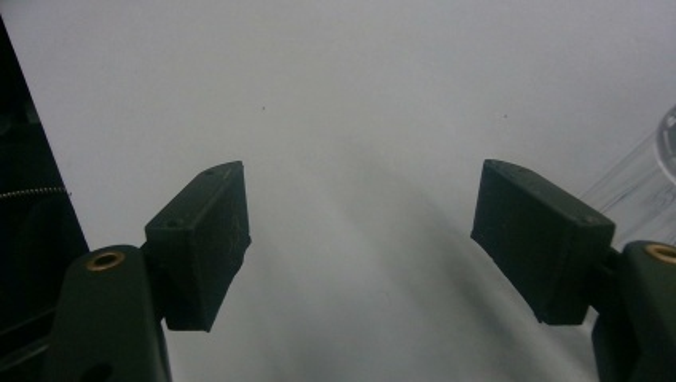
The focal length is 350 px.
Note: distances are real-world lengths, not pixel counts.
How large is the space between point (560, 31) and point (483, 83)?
1.57 inches

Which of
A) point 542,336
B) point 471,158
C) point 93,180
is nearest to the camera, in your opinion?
point 542,336

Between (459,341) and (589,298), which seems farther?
(459,341)

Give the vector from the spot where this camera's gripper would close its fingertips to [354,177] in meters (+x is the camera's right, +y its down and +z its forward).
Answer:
(-0.001, -0.012, 0.037)

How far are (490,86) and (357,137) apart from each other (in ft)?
0.20

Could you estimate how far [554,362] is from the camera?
110 millimetres

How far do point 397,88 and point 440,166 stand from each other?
0.04 meters

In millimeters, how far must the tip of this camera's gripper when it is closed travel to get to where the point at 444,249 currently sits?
39

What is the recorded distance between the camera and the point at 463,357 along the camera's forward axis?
11.7 centimetres

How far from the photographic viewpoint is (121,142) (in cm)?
19.4

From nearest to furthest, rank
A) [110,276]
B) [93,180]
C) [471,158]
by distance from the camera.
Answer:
1. [110,276]
2. [471,158]
3. [93,180]

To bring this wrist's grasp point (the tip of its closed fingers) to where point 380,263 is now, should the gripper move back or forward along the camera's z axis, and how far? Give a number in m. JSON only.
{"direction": "forward", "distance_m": 0.022}

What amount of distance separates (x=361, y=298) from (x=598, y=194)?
0.306ft

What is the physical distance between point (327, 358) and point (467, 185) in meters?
0.09

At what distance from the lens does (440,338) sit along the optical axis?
0.395 feet

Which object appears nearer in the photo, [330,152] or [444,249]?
[444,249]

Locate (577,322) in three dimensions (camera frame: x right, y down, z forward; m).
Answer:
(0.053, 0.029, 0.076)

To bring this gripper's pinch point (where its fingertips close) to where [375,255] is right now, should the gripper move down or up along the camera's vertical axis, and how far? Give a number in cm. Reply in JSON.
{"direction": "down", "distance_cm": 1.9}

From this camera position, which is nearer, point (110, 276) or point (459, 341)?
point (110, 276)

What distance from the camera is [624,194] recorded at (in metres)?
0.12

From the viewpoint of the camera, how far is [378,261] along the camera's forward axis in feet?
0.44

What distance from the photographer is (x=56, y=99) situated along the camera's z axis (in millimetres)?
222

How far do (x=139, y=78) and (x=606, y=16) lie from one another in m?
0.24

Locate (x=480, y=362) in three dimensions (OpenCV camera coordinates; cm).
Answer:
(4.8, 5.7, 11.5)

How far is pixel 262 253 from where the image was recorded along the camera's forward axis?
5.86 inches

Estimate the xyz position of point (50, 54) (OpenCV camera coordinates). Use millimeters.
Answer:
(-201, -95, 241)

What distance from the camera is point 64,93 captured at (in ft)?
0.73
